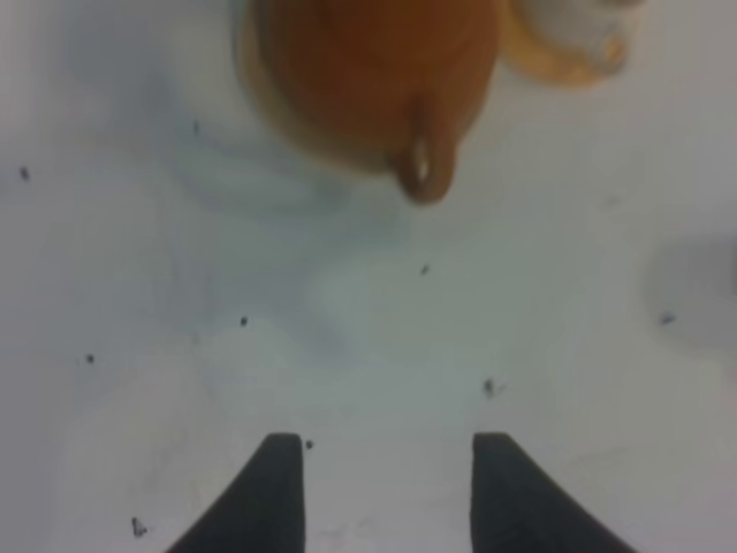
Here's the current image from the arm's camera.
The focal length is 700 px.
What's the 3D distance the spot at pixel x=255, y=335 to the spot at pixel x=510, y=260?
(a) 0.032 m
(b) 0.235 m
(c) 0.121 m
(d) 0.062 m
c
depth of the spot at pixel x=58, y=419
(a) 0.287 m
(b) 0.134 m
a
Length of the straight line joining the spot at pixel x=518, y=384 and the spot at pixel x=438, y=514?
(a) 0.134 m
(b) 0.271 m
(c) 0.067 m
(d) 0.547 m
c
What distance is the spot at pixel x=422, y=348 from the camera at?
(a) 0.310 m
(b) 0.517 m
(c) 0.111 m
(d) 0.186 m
a
